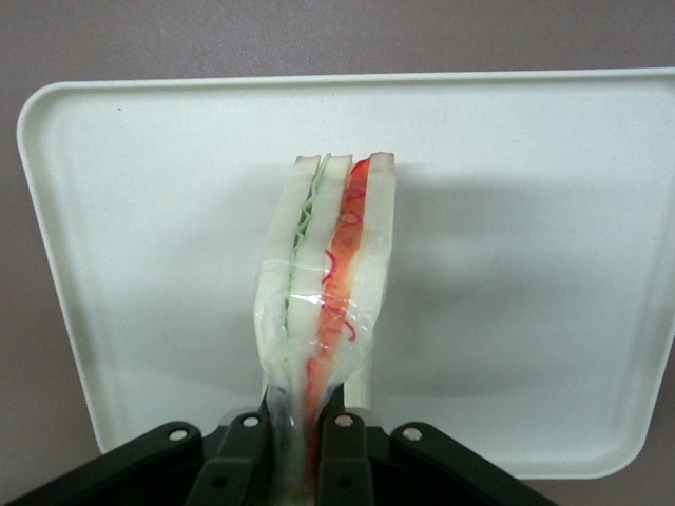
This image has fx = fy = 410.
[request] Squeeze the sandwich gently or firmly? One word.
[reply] Gently
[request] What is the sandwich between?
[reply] The black gripper fingers
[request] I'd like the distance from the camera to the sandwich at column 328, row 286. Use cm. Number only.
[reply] 13.8
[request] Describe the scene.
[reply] A black gripper holds a sandwich in clear wrapping, with green and orange-red fillings showing between slices of white bread. Behind it is an otherwise empty off-white tray with rounded corners, resting on a plain grey-brown surface.
